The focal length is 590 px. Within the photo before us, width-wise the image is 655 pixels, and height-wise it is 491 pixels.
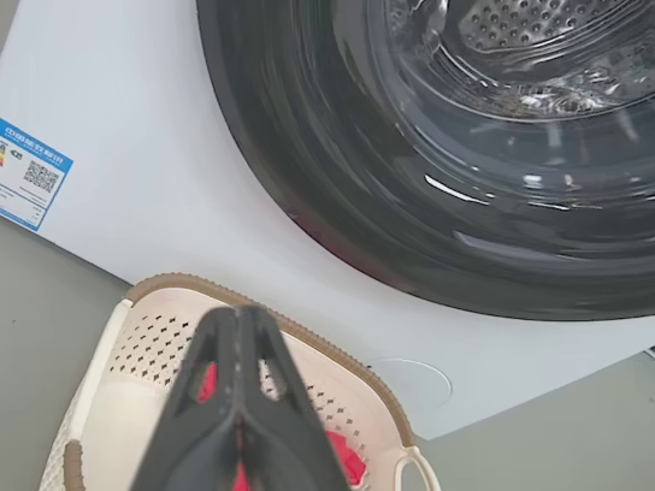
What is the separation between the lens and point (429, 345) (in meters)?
0.631

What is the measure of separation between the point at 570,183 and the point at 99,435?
0.454 meters

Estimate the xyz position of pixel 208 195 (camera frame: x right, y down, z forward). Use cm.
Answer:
(-10.7, -4.5, 51.3)

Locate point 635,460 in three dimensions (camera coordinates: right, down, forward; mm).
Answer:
(523, 370, 1087)

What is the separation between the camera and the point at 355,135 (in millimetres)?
443

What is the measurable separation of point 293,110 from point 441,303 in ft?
0.729

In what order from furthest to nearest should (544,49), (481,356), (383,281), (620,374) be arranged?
(620,374)
(481,356)
(383,281)
(544,49)

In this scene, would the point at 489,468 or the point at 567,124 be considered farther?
the point at 489,468

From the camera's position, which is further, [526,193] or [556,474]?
[556,474]

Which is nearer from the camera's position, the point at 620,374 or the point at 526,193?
the point at 526,193

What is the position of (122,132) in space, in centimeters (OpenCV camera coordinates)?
(-17.3, -9.5, 47.4)

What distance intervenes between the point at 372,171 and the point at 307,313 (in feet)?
0.664

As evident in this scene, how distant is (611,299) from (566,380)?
0.552 ft

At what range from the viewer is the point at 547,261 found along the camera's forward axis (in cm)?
50.0

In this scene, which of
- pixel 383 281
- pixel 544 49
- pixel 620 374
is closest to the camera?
pixel 544 49

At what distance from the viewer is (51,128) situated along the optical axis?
1.566 feet

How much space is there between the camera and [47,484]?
1.351 ft

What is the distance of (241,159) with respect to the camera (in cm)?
48.2

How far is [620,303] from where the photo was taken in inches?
20.37

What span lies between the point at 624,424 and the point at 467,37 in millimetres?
936

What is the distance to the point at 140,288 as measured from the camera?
463 mm

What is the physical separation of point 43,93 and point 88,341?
9.69 inches

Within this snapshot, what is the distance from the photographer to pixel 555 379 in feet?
2.142
